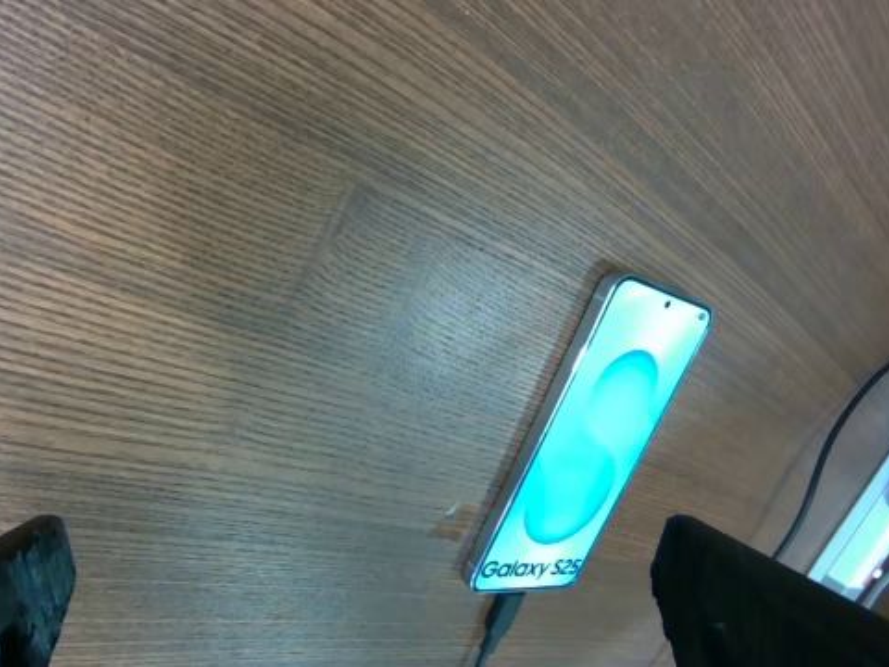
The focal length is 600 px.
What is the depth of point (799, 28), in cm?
22.8
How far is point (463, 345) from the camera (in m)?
0.206
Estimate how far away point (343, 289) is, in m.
0.175
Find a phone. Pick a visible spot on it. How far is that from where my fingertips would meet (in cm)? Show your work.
Where the fingertips would meet: at (362, 548), depth ≈ 9.5 cm
Phone: at (645, 325), depth ≈ 23.9 cm
Ahead = object depth − fingertip depth = 23.9 − 9.5 = 14.4 cm
Right of the fingertips ≈ 11.2 cm
Down from the fingertips ≈ -3.8 cm
Straight-line distance = √(ahead² + right² + down²) = √(14.4² + 11.2² + (-3.8)²) = 18.6 cm
